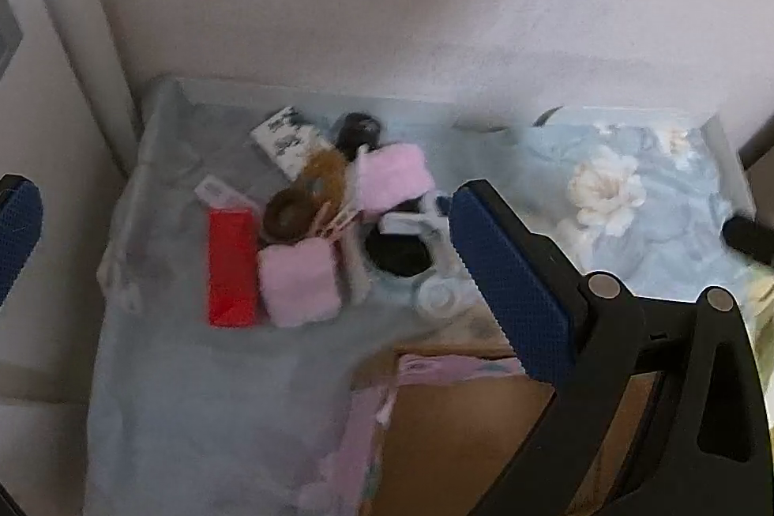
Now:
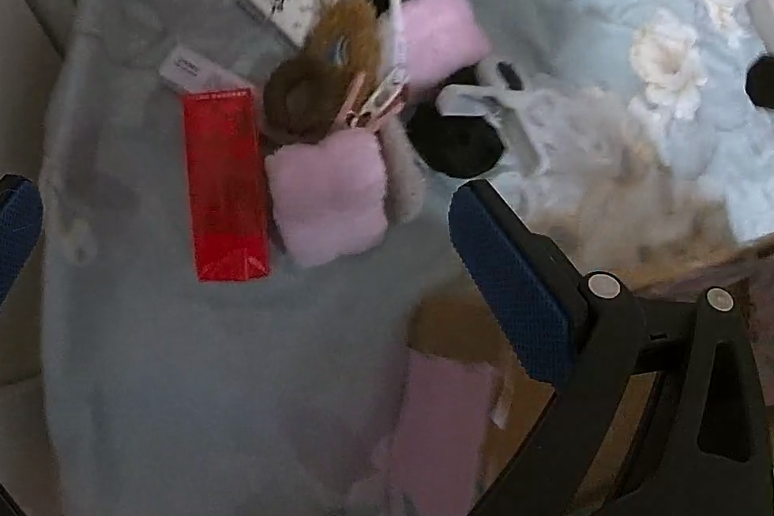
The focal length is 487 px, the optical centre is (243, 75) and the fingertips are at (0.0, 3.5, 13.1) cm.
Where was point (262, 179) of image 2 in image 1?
[255, 266]
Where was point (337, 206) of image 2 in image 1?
[305, 289]
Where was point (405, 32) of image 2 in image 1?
[365, 175]
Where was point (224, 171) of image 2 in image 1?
[232, 260]
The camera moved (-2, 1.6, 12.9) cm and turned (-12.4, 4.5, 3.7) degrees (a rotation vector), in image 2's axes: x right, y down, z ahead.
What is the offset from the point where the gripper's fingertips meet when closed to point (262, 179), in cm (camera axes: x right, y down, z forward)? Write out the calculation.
In image 1: (255, 266)
Lens distortion: too large to triangulate
Depth ≈ 22.3 cm
Right of the camera = (x − centre x) × depth / focal length = (262 − 243) × 22.3 / 487 = 0.9 cm
Down from the camera = (y − centre y) × depth / focal length = (179 − 75) × 22.3 / 487 = 4.8 cm
From the fingertips = (right, down, depth) − fingertips = (0.9, 4.8, 22.3) − (0.0, 3.5, 13.1) = (0.9, 1.3, 9.2) cm
Between the fingers? no
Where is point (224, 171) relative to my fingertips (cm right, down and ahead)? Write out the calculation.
In image 1: (232, 260)
Lens distortion: too large to triangulate
Depth ≈ 22.0 cm
Right of the camera = (x − centre x) × depth / focal length = (224 − 243) × 22.0 / 487 = -0.9 cm
Down from the camera = (y − centre y) × depth / focal length = (171 − 75) × 22.0 / 487 = 4.3 cm
From the fingertips = (right, down, depth) − fingertips = (-0.9, 4.3, 22.0) − (0.0, 3.5, 13.1) = (-0.9, 0.8, 8.9) cm
Between the fingers? no
